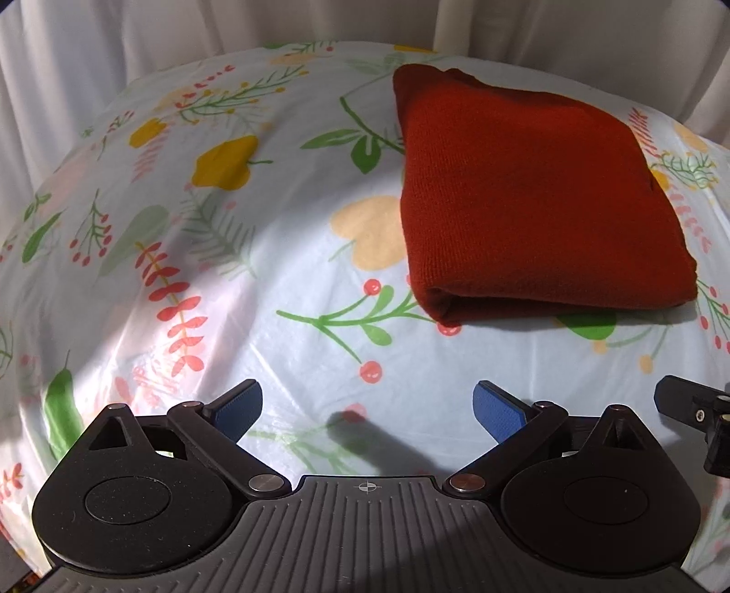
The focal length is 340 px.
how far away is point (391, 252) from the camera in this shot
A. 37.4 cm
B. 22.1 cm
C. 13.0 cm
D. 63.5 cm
B
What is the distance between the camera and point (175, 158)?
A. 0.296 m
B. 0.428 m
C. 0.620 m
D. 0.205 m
A
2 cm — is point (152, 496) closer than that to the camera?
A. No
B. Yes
A
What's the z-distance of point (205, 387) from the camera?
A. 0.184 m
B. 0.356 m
A
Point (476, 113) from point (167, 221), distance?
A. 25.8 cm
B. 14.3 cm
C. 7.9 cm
A
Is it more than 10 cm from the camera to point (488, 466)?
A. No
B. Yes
A
